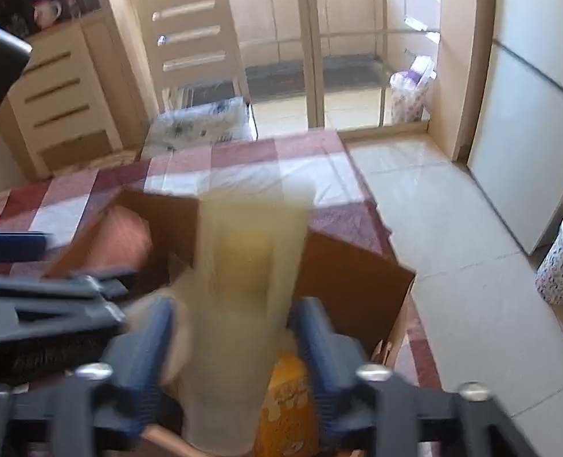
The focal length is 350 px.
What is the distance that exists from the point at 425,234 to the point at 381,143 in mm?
619

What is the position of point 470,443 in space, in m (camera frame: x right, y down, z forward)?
(0.041, 0.045, 0.056)

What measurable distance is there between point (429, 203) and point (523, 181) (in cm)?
44.1

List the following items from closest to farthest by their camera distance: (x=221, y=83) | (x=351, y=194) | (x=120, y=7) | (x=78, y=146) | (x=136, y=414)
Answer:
(x=136, y=414) < (x=351, y=194) < (x=120, y=7) < (x=78, y=146) < (x=221, y=83)

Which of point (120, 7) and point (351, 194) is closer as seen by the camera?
point (351, 194)

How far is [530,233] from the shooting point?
1.154 metres

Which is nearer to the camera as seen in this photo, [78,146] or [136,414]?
[136,414]

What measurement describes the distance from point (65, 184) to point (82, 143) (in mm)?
738

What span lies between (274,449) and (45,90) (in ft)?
4.337

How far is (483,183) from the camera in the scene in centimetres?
143.4

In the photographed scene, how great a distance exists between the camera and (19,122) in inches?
40.17

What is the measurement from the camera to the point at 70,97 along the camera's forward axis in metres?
1.037

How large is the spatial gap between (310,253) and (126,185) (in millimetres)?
420

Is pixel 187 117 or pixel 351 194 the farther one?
pixel 187 117

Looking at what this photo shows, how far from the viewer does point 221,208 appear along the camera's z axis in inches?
3.93

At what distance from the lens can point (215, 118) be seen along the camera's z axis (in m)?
1.246

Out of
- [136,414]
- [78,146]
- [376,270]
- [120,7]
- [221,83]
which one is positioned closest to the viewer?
[136,414]

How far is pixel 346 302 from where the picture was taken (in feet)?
0.837

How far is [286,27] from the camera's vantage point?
1.542 m

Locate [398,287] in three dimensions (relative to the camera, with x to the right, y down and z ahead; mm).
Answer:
(77, 38, 219)

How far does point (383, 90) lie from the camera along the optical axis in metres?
1.669

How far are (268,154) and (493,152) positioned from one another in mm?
1221

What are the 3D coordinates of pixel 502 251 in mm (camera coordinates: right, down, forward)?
(918, 105, 1246)
